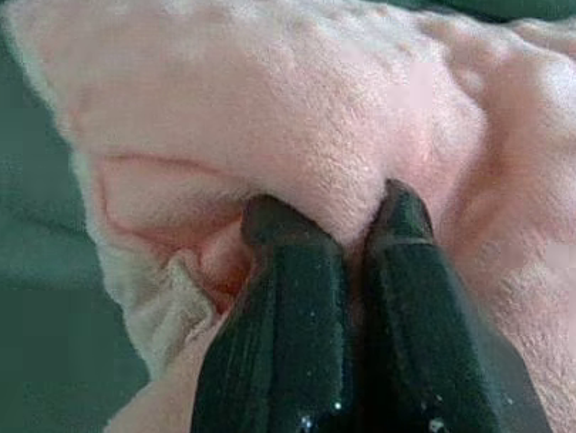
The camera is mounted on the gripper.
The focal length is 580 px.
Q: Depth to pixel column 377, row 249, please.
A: 0.077 meters
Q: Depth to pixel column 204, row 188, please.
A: 0.107 meters
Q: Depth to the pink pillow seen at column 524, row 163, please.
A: 0.114 meters
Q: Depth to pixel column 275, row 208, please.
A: 0.090 meters
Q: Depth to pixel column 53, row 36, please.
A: 0.156 meters
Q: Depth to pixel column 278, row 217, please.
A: 0.088 meters
